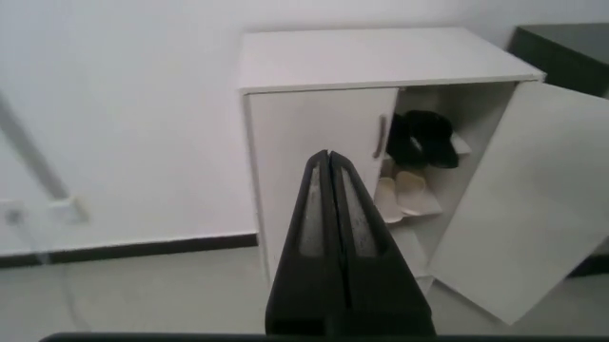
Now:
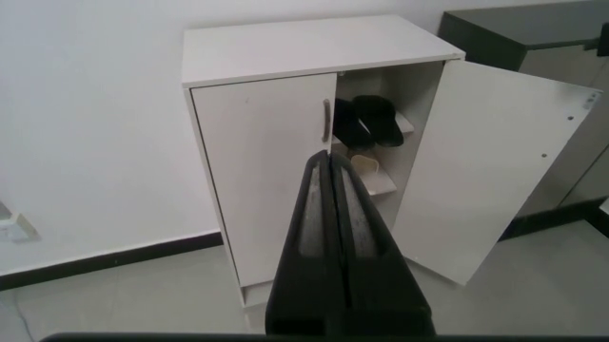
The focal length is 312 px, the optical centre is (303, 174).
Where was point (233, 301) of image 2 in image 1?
[259, 302]
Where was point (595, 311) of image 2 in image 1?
out of view
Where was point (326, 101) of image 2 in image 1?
[383, 116]
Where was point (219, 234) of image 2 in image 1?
[255, 235]
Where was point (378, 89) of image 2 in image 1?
[434, 105]
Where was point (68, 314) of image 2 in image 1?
[107, 295]
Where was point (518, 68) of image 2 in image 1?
[603, 94]
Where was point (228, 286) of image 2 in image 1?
[257, 287]
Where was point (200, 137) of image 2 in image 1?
[250, 143]
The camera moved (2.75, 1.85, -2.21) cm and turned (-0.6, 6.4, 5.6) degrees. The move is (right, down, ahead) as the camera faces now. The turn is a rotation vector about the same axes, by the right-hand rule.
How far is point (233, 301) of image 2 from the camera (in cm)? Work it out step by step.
Same point in image 1: (259, 302)
Lens distortion: small
Corrected for the turn = (259, 302) rotated by (0.6, -6.4, -5.6) degrees = (236, 306)
Parallax in y = 306 - 301 = 5 px, too small to triangulate
Depth ~ 115.7 cm
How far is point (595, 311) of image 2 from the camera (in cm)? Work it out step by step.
Same point in image 1: out of view, so can't triangulate
Depth ~ 117.1 cm
